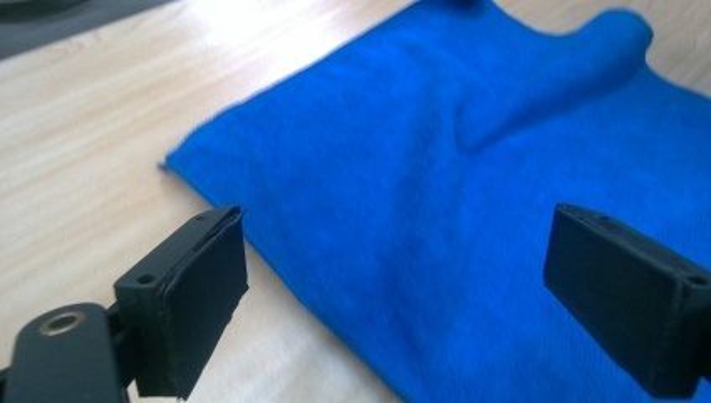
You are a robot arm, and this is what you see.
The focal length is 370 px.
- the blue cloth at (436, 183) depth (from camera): 20.5 cm
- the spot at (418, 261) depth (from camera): 17.8 cm
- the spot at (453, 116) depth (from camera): 23.7 cm
